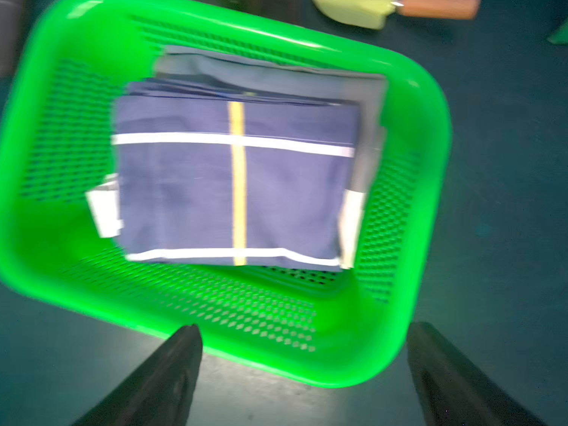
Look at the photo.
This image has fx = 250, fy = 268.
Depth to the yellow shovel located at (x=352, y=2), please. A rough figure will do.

30 cm

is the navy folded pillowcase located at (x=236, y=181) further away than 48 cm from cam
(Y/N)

N

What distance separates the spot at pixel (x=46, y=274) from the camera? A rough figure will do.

24 cm

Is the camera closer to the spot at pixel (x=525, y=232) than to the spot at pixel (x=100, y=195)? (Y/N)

N

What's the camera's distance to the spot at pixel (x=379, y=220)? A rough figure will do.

25 cm

